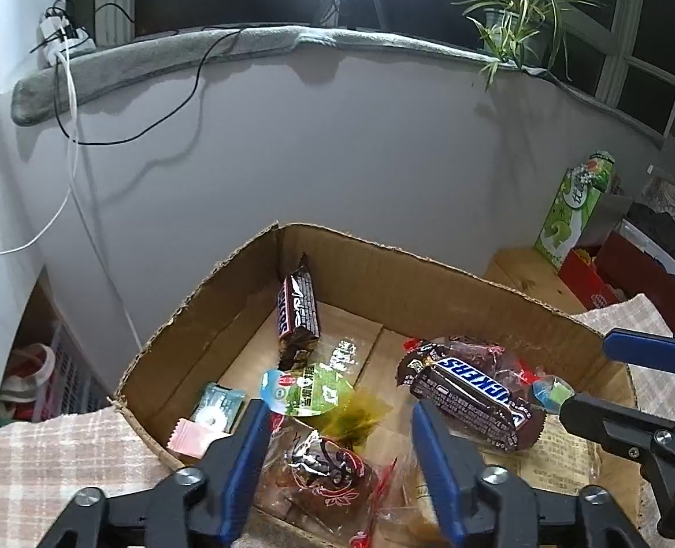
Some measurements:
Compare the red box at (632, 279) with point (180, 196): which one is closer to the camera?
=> point (180, 196)
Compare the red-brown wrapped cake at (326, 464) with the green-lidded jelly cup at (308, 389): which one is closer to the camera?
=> red-brown wrapped cake
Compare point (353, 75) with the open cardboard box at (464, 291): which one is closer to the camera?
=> open cardboard box at (464, 291)
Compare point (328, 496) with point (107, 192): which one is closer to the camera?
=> point (328, 496)
